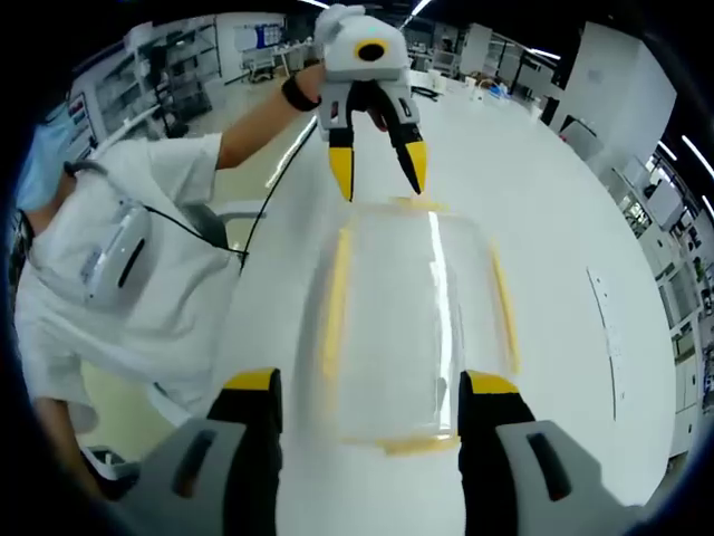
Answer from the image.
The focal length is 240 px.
Q: How far from the camera would you say the point at [407, 193] is? Measure in mm. Digits only.
A: 330
Q: Identify the one closer to the camera: the point at [412, 388] or the point at [290, 423].
A: point at [290, 423]
Q: What's the camera's distance to the point at [263, 162]? Measure in mm. Digits only.
A: 1545
Q: depth of the point at [412, 347]
Measure in mm. Digits only.
A: 212
Q: Estimate depth: the point at [489, 150]. Measure in mm. Digits only.
A: 469
Q: How much distance separates the camera from the point at [450, 194]? Measure in mm. Digits only.
A: 341
Q: Please estimate how far the point at [290, 423] lies from the point at [489, 150]. Measure in mm. Digits only.
A: 640
